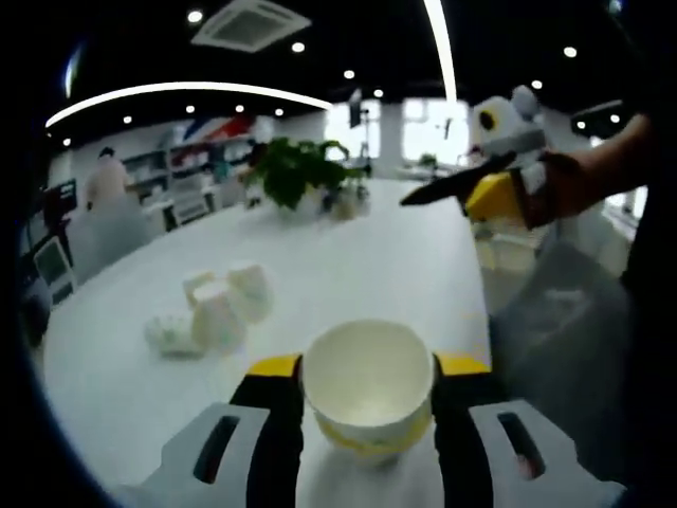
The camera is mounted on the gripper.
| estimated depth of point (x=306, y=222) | 745 millimeters |
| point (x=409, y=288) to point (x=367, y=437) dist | 318 millimeters |
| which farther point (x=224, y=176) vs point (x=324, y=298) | Point (x=224, y=176) |
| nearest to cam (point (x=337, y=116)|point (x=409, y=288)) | Point (x=409, y=288) |
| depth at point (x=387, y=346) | 114 millimeters |
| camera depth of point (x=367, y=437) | 81 millimeters |
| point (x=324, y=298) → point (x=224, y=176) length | 3946 millimeters |
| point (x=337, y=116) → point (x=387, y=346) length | 6051 millimeters |
